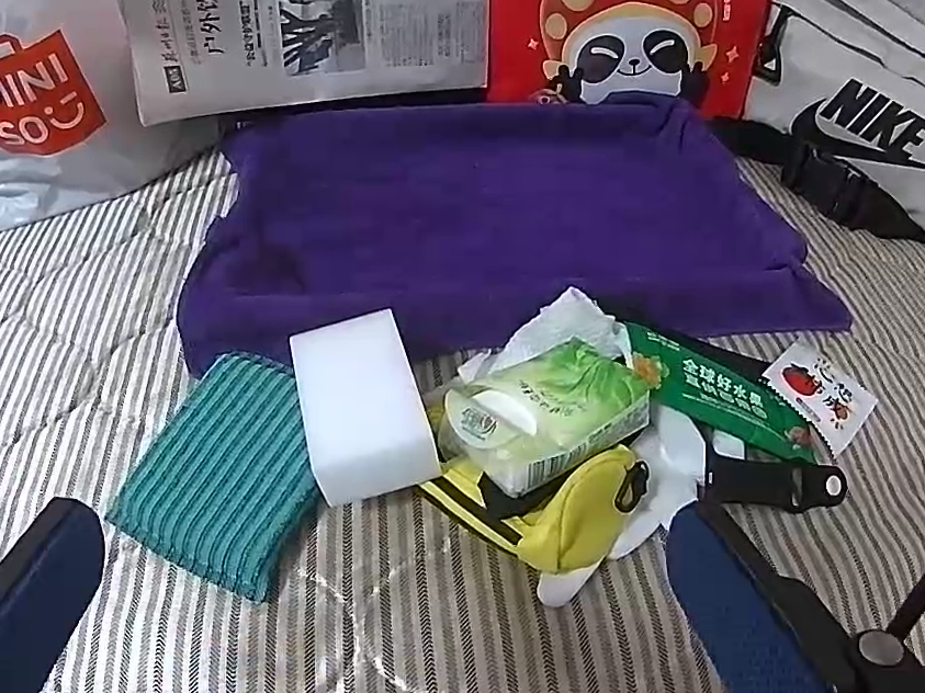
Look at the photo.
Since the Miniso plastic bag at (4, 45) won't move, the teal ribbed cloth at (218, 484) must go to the left in the image to meet it.
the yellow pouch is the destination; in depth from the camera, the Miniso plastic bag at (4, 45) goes closer
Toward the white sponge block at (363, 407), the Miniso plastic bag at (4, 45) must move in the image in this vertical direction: down.
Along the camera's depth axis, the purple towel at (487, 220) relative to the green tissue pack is farther.
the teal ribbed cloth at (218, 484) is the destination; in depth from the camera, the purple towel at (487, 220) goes closer
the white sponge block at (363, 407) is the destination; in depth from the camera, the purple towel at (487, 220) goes closer
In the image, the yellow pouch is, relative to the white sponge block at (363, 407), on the right.
